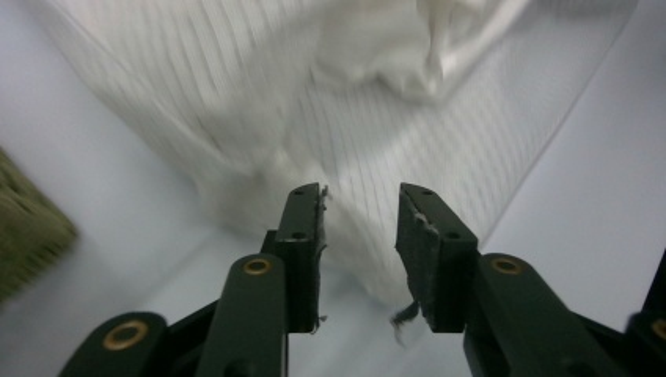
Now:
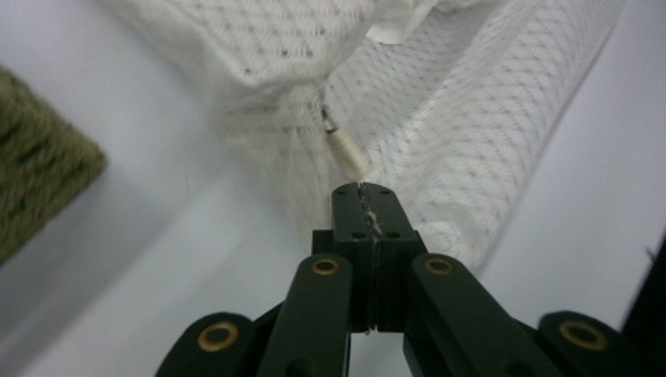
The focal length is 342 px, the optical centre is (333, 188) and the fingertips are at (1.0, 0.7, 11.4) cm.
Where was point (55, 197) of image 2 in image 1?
[18, 272]
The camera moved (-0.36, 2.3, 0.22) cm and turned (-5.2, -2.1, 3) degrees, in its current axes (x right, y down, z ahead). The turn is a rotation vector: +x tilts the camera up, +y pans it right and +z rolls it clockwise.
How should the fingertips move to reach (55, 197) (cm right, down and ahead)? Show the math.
Match in image 1: (18, 272)
Lens distortion: small
With the camera's turn undone = (18, 272) rotated by (5.2, 2.1, -3) degrees = (50, 253)
Shift in y = 253 − 197 = 56 px
Pixels from centre = 253 − 188 = 65 px
Depth = (focal length × move down − pixels from centre × move ahead) / shift = (342 × 2.3 − 65 × 0.22) / 56 = (786.6 − 14.3) / 56 = 772.3 / 56 = 13.8 cm
Right of the camera = (x − centre x) × depth / focal length = (55 − 333) × 13.8 / 342 = -11.2 cm
Down from the camera = (y − centre y) × depth / focal length = (197 − 188) × 13.8 / 342 = 0.4 cm
Offset = (right, down, depth) − fingertips = (-11.2, 0.4, 13.8) − (1.0, 0.7, 11.4) = (-12.2, -0.3, 2.4) cm
Between the fingers? no
